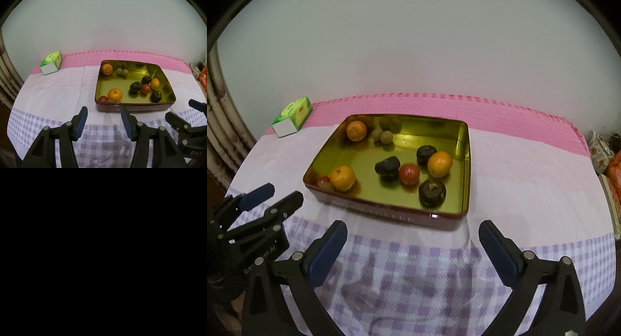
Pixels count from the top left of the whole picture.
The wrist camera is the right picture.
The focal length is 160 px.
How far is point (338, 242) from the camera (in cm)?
9.0
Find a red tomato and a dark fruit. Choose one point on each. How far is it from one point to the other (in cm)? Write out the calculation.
Red tomato: pixel (409, 174), depth ~ 22.9 cm
Dark fruit: pixel (388, 165), depth ~ 23.1 cm
Gap in the image plane ~ 3.4 cm
Depth gap = 23.1 - 22.9 = 0.2 cm
Total distance = sqrt(gap in the image plane**2 + depth gap**2) = sqrt(3.4**2 + 0.2**2) = 3.4 cm
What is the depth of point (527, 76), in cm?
30.3
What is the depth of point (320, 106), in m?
0.458
